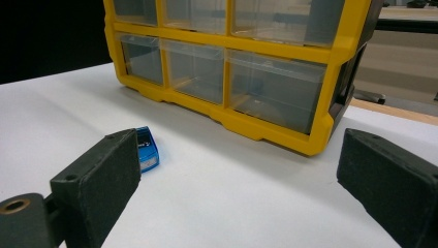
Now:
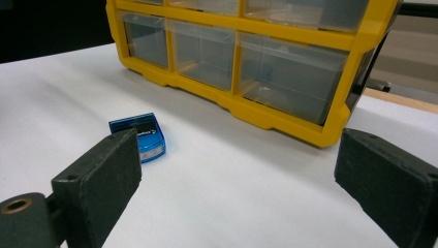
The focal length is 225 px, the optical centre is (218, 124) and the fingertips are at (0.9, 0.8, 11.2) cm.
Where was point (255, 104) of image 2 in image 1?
[246, 117]
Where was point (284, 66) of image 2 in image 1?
[273, 80]
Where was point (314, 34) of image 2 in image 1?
[296, 50]
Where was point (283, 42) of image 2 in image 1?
[268, 58]
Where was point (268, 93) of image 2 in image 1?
[258, 106]
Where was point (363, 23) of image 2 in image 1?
[336, 38]
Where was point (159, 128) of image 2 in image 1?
[153, 141]
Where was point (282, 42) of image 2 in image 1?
[267, 58]
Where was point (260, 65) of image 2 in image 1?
[251, 80]
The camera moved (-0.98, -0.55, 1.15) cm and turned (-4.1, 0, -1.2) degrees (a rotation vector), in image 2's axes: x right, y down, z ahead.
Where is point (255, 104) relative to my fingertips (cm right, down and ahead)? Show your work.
In image 1: (246, 117)
Lens distortion: small
With the camera's turn undone = (246, 117) rotated by (4.1, 0, 1.2) degrees = (246, 101)
Shift in x = 246 - 255 = -9 px, too small to triangulate
Depth ~ 27.8 cm
Right of the camera = (x - centre x) * depth / focal length = (255 - 218) * 27.8 / 225 = 4.6 cm
Down from the camera = (y - centre y) * depth / focal length = (104 - 124) * 27.8 / 225 = -2.5 cm
Offset = (right, down, depth) - fingertips = (4.6, -2.5, 27.8) - (0.9, 0.8, 11.2) = (3.7, -3.3, 16.6) cm
Between the fingers? no
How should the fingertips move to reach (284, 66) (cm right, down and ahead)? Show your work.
In image 1: (273, 80)
Lens distortion: small
With the camera's turn undone = (273, 80) rotated by (4.1, 0, 1.2) degrees = (275, 64)
Shift in x = 275 - 284 = -9 px, too small to triangulate
Depth ~ 24.4 cm
Right of the camera = (x - centre x) * depth / focal length = (284 - 218) * 24.4 / 225 = 7.2 cm
Down from the camera = (y - centre y) * depth / focal length = (66 - 124) * 24.4 / 225 = -6.3 cm
Offset = (right, down, depth) - fingertips = (7.2, -6.3, 24.4) - (0.9, 0.8, 11.2) = (6.3, -7.1, 13.2) cm
Between the fingers? no
